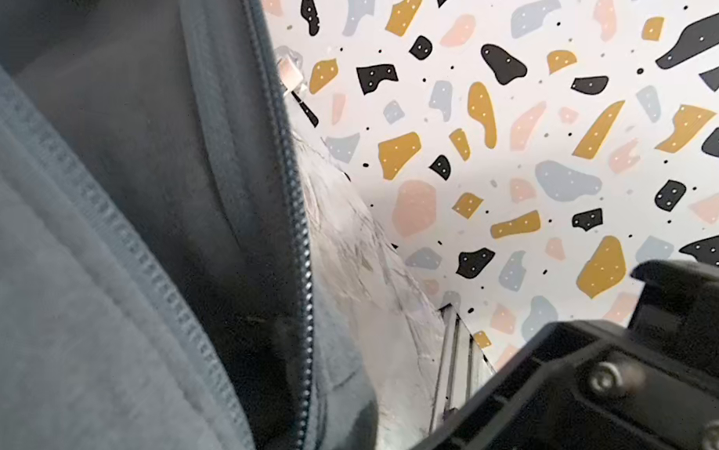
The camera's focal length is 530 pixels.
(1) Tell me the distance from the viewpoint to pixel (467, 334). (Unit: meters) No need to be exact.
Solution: ~0.67 meters.
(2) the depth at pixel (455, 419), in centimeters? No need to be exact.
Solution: ~11 centimeters.
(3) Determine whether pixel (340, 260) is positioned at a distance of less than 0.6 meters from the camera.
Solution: Yes.
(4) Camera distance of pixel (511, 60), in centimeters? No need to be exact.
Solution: ~65 centimeters.
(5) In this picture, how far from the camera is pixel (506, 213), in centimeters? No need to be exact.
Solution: ~69 centimeters.
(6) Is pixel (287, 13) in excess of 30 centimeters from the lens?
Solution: Yes.
